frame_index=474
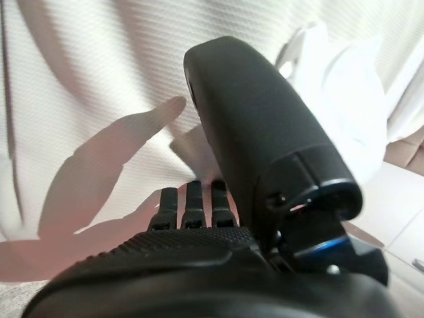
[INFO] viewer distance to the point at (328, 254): 0.051 m
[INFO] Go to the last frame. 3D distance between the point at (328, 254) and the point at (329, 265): 0.003 m
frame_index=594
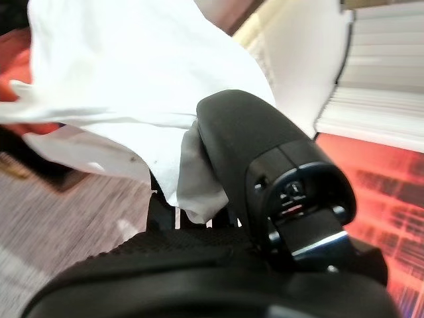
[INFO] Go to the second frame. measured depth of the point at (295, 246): 0.049 m
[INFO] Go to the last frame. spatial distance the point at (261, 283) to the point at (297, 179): 0.025 m
